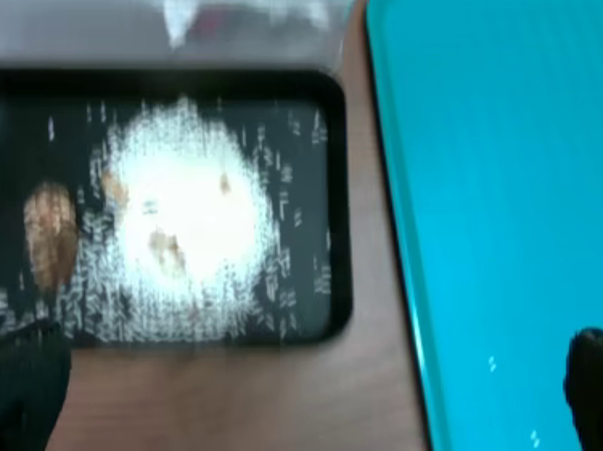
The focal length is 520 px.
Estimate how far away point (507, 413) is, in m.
0.330
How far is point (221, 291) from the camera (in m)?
0.344
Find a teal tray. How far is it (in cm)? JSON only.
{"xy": [602, 209], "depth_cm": 38.1}
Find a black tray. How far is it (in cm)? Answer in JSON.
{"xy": [23, 122], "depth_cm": 37.6}
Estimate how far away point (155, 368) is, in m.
0.330
